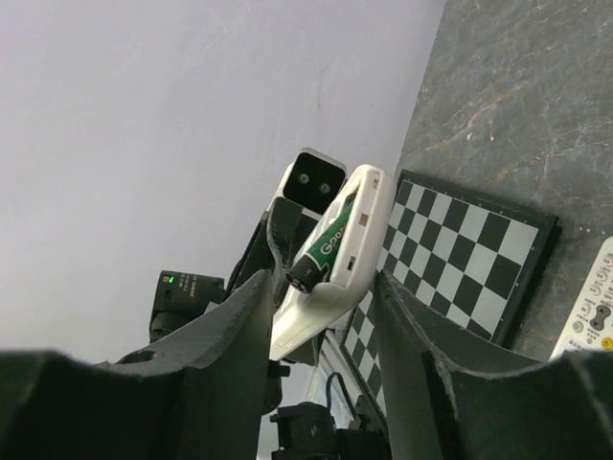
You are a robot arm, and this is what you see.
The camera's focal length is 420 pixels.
[request] Is the spot at (269,265) at a shallower depth than the spot at (32,160)? Yes or no?
[reply] yes
[request] Is the distance from the camera to the spot at (205,282) smaller than the distance from the camera to the spot at (433,70)? Yes or no?
[reply] yes
[request] Any idea how far the spot at (66,121) is from the spot at (433,70)?
[reply] 58.5 centimetres
